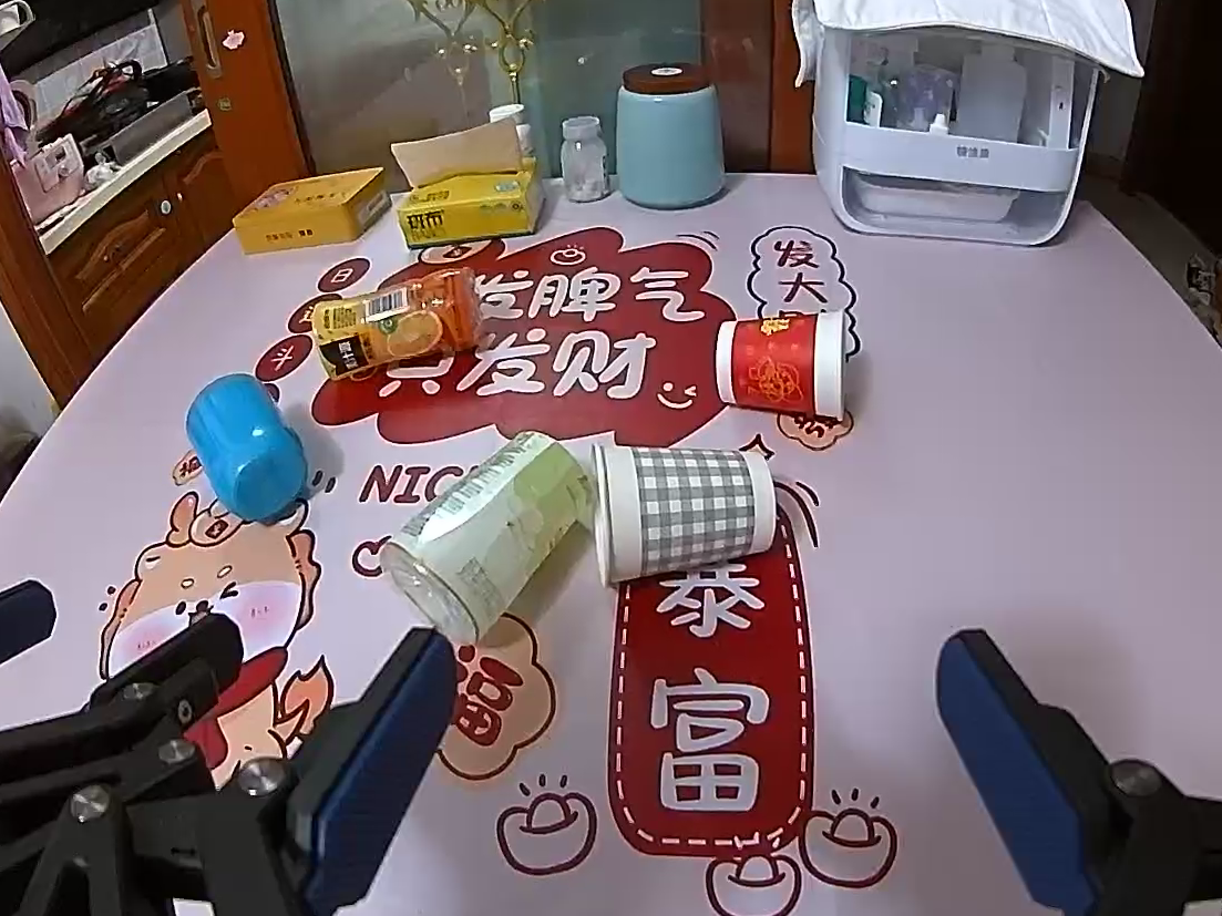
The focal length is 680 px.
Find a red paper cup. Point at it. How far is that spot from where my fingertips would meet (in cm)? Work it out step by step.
Where the fingertips would meet: at (701, 636), depth ≈ 12.9 cm
Red paper cup: at (783, 363), depth ≈ 39.8 cm
Ahead = object depth - fingertip depth = 39.8 - 12.9 = 26.9 cm
Right of the fingertips ≈ 5.1 cm
Down from the fingertips ≈ -8.7 cm
Distance = √(ahead² + right² + down²) = √(26.9² + 5.1² + (-8.7)²) = 28.7 cm
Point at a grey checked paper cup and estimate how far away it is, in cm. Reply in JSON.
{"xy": [684, 513], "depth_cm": 31.4}
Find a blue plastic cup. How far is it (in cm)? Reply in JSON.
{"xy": [246, 446], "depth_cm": 35.2}
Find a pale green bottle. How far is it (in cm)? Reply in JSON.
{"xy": [490, 535], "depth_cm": 30.1}
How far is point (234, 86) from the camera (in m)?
0.633
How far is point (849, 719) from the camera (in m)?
0.293
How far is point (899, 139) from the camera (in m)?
0.520
